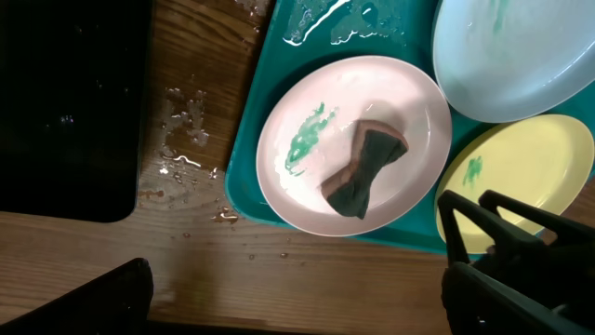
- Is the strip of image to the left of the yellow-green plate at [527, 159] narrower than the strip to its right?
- No.
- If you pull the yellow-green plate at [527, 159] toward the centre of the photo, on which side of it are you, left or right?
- Left.
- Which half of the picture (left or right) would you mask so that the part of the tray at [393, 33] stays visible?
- Left.
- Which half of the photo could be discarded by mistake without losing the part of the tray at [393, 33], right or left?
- Left.
